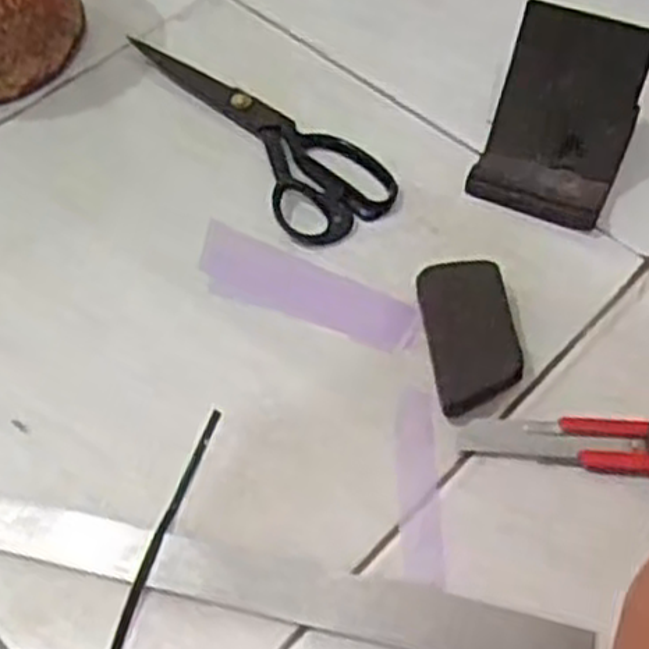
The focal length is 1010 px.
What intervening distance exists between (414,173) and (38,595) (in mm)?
330

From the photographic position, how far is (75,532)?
20.74 inches

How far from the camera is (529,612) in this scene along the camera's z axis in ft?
1.619

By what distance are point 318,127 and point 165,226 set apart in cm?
12.1

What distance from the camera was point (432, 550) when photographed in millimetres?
512

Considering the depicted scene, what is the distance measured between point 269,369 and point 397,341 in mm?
74

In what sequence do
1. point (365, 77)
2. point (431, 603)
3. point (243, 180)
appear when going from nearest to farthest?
point (431, 603) → point (243, 180) → point (365, 77)

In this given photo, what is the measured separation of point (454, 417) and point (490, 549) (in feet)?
0.237

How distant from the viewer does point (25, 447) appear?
0.555m

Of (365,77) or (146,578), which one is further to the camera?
(365,77)

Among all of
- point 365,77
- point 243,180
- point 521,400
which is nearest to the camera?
point 521,400

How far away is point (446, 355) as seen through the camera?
0.560 meters

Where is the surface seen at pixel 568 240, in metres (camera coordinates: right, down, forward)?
(0.150, -0.052, 0.612)

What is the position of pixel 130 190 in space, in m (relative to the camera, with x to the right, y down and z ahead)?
(-0.126, -0.087, 0.653)

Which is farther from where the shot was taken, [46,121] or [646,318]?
[46,121]

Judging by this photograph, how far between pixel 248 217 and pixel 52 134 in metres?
0.154

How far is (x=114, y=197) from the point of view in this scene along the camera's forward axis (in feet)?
2.137

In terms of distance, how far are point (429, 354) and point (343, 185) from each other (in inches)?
5.38

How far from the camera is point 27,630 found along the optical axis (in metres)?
0.503

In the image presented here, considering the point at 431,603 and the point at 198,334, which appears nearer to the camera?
the point at 431,603

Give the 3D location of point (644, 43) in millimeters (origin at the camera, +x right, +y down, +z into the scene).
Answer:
(195, -171, 594)

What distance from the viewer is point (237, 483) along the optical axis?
1.766 ft

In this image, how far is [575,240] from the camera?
61.3 centimetres
